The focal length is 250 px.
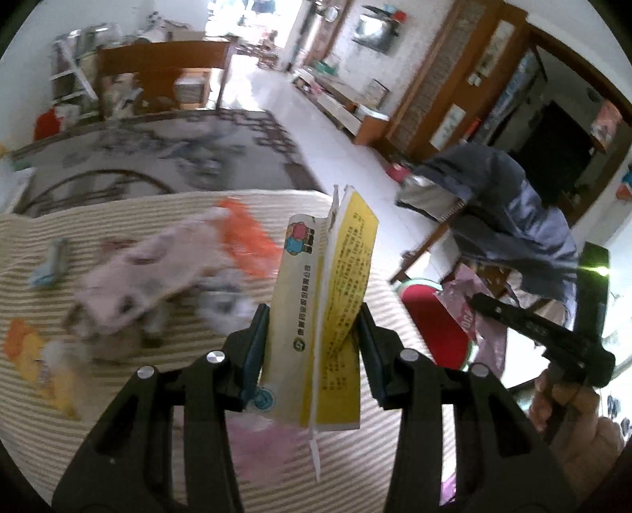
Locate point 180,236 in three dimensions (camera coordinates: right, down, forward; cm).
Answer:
(-12.4, -1.8, 20.1)

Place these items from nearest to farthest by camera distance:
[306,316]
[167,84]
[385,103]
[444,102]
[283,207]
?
[306,316], [283,207], [167,84], [444,102], [385,103]

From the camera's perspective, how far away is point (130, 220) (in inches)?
10.64

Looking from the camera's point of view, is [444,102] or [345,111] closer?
[444,102]

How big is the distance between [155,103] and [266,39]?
472.1 centimetres

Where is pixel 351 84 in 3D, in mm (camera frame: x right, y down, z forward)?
(473, -2266, 2638)

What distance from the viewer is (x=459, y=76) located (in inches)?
56.93

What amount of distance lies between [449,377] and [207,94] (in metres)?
2.08

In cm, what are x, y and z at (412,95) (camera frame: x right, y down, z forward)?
(96.6, -158.6, 191.3)

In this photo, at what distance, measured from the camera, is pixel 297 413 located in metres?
0.08

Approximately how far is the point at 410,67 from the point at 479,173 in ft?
7.60

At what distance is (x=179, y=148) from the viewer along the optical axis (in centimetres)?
39.2

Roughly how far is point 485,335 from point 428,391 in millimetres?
198

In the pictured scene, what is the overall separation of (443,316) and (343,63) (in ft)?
11.65

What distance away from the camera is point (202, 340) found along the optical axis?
0.750 ft

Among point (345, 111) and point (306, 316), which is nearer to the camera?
point (306, 316)

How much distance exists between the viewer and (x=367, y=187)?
194.4cm

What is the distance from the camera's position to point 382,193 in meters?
1.97

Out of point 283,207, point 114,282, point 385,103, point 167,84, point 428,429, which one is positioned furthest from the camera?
point 385,103

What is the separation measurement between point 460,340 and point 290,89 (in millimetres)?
3709

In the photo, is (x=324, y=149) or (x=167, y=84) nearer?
(x=167, y=84)

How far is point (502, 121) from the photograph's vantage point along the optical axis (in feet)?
5.62

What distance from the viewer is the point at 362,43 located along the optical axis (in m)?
2.21
